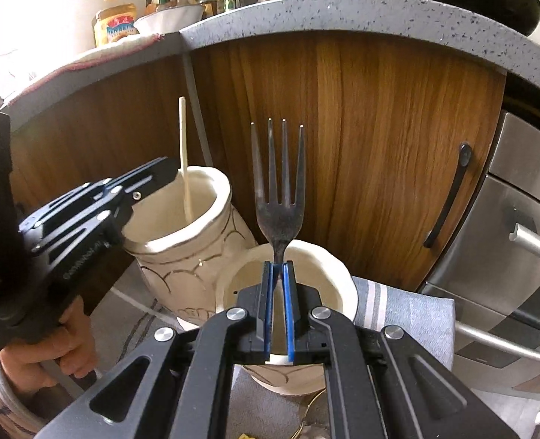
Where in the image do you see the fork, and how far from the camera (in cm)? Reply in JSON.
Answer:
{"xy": [280, 218], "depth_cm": 12.9}

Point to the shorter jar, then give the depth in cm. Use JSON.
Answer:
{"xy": [335, 280], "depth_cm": 13.1}

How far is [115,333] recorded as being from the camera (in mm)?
219

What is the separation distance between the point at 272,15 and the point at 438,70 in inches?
7.42

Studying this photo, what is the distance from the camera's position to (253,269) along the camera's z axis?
0.485 feet

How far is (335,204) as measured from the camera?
34.6 cm

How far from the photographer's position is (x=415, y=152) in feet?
0.71

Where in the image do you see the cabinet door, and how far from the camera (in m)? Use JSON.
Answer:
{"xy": [373, 155], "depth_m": 0.258}

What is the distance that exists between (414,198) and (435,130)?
95mm

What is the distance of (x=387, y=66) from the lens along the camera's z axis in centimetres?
17.8

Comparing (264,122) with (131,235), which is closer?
(131,235)

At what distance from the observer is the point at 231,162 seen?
0.45 meters

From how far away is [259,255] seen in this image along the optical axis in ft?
0.49

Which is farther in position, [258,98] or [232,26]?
[258,98]

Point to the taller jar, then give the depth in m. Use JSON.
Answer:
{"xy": [189, 237], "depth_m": 0.115}

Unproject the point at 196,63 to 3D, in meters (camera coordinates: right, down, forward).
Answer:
(-0.136, -0.280, 0.331)

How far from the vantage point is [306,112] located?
0.28 meters

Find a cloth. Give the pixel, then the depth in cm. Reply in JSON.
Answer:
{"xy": [403, 305], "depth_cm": 21.8}

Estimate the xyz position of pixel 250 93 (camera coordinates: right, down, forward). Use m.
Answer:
(-0.031, -0.190, 0.313)

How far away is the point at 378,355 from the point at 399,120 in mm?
239

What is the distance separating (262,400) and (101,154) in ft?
1.31

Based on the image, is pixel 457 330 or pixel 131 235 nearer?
pixel 131 235

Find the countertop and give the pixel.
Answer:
[354, 12]
